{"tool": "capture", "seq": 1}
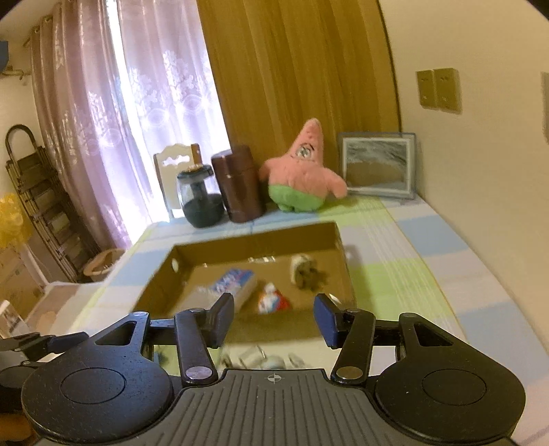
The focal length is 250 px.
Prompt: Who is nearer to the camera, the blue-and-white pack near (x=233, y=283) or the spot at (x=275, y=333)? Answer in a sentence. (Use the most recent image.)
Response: The spot at (x=275, y=333) is nearer the lens.

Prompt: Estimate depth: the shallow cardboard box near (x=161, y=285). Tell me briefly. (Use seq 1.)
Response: About 45.1 centimetres from the camera.

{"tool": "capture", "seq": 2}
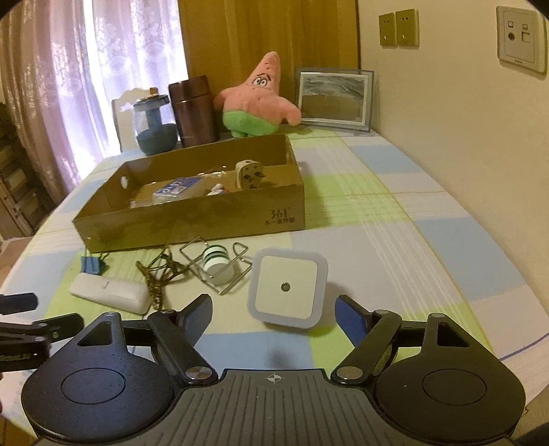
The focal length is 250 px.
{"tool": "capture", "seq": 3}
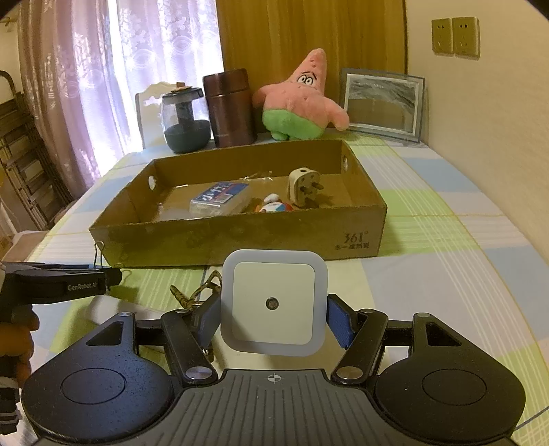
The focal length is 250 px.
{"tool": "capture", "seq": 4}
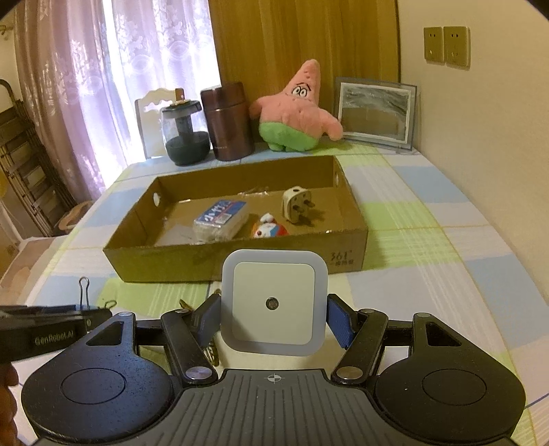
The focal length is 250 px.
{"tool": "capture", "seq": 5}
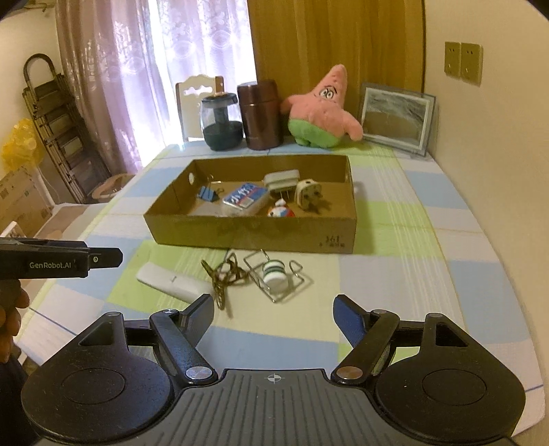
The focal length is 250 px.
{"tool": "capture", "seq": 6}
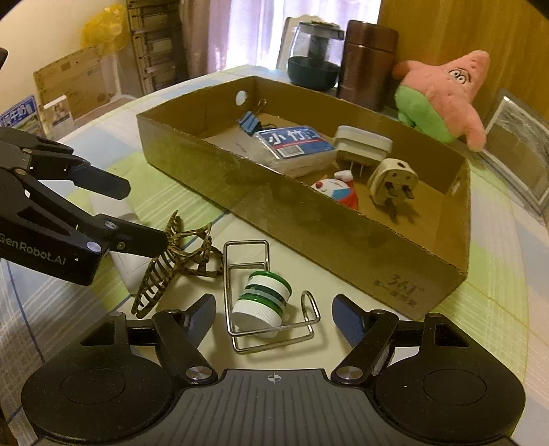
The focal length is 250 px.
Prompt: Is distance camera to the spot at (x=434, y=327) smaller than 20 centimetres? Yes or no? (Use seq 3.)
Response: Yes.

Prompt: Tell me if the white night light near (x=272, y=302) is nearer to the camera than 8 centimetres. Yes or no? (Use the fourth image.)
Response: No.

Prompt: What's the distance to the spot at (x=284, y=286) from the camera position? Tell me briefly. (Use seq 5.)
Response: 32.8 centimetres, roughly.

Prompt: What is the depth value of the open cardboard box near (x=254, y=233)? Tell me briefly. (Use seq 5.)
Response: Around 37.5 centimetres.

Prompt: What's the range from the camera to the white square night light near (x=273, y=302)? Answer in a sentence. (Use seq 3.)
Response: The white square night light near (x=273, y=302) sits about 13.2 centimetres away.

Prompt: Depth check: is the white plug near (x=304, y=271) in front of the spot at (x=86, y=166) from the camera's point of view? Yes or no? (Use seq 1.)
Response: Yes.

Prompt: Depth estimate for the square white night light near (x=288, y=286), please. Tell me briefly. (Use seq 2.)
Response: Depth: 21.5 centimetres.

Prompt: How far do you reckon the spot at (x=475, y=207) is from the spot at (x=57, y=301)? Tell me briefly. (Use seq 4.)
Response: Around 76.2 centimetres, point to point.

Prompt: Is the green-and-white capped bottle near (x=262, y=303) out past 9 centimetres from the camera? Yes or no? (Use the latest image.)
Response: Yes.

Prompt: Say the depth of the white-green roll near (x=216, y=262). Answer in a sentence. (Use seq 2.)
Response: I'd say 25.7 centimetres.

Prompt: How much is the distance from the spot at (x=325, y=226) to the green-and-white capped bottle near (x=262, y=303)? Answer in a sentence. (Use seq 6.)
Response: I get 6.6 centimetres.

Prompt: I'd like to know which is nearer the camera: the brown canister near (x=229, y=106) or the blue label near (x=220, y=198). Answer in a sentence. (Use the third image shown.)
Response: The blue label is closer.

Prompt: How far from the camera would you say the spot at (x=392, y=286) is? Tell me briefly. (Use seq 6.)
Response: Around 16.6 centimetres.

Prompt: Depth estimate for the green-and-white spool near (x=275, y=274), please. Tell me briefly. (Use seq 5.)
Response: Approximately 32.0 centimetres.

